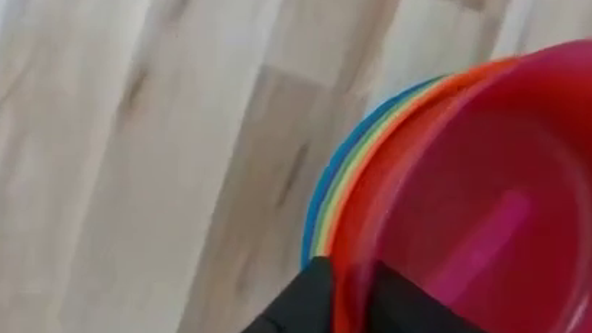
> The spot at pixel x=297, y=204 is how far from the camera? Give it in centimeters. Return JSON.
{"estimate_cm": 18}
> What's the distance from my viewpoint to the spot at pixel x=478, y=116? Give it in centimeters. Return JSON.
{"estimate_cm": 13}
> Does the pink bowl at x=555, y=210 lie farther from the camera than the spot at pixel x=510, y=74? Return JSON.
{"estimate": true}
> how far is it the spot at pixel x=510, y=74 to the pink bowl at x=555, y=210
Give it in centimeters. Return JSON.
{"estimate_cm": 5}
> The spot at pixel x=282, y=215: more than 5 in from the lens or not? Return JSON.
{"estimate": true}
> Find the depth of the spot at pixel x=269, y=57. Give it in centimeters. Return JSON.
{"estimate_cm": 18}
